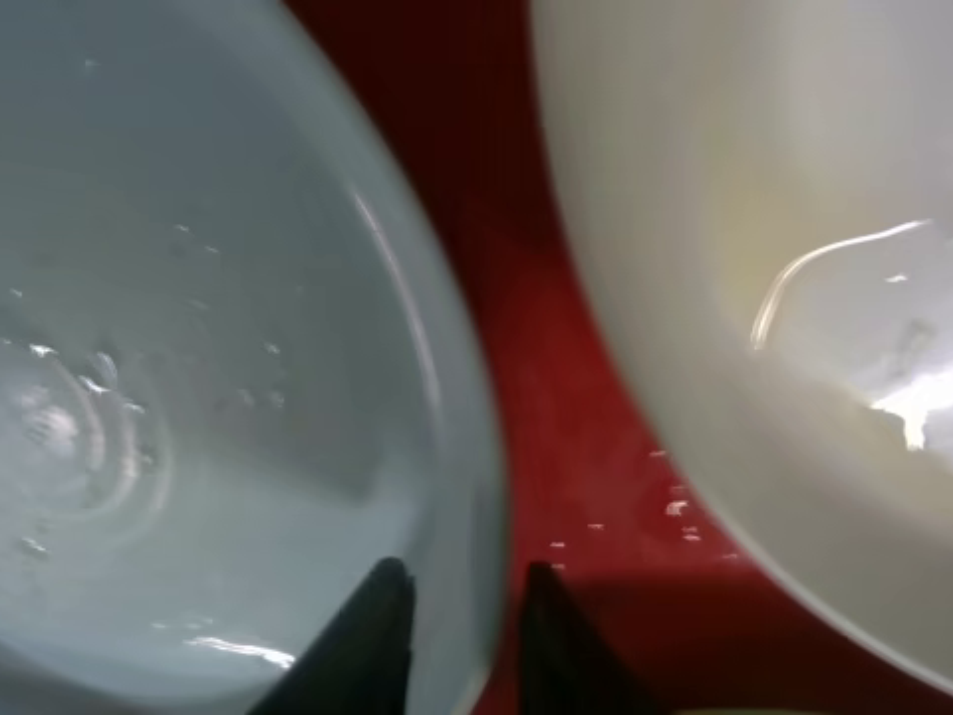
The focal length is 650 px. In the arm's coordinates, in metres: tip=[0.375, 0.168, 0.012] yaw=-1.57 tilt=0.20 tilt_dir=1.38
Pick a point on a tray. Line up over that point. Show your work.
Tray: at (566, 398)
Going straight down, the gripper lands at: (478, 526)
Gap right in the picture ≈ 0.013 m
Gap up in the picture ≈ 0.025 m
Picture right, in the arm's axes = (cos(yaw), sin(yaw)) = (cos(-1.57), sin(-1.57)) = (0.001, -1.000)
Picture up, in the arm's axes = (-sin(yaw), cos(yaw)) = (1.000, 0.001)
Move = gap right * picture right + gap up * picture up = 0.013 * (0.001, -1.000) + 0.025 * (1.000, 0.001) = (0.025, -0.013) m
New position = tip + move = (0.375, 0.168) + (0.025, -0.013) = (0.400, 0.155) m
Distance to move = sqrt(0.025^2 + (-0.013)^2) = 0.028 m
Already lined up (within 0.02 m)? 0.028 >= 0.02, so no
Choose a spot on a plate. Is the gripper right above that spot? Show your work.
Plate: at (92, 358)
Going straight down, the gripper lands at: (478, 526)
Gap right in the picture ≈ -0.071 m
Gap up in the picture ≈ 0.025 m
Picture right, in the arm's axes = (cos(yaw), sin(yaw)) = (cos(-1.57), sin(-1.57)) = (0.001, -1.000)
Picture up, in the arm's axes = (-sin(yaw), cos(yaw)) = (1.000, 0.001)
Move = gap right * picture right + gap up * picture up = -0.071 * (0.001, -1.000) + 0.025 * (1.000, 0.001) = (0.025, 0.071) m
New position = tip + move = (0.375, 0.168) + (0.025, 0.071) = (0.400, 0.239) m
Distance to move = sqrt(0.025^2 + 0.071^2) = 0.075 m
Lined up (within 0.02 m)? 0.075 >= 0.02, so no
